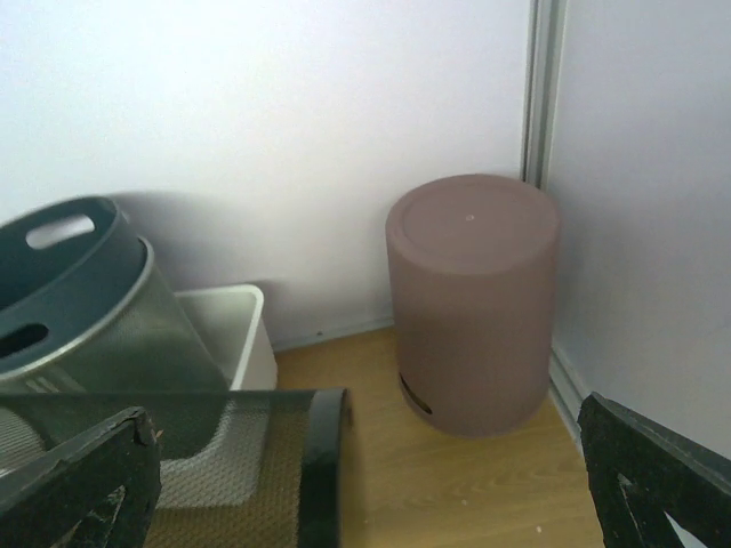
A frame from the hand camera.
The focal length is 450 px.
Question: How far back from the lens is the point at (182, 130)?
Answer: 0.547 meters

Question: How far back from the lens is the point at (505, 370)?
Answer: 0.525 meters

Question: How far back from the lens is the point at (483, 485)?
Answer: 0.552 meters

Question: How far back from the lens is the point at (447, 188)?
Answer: 0.545 meters

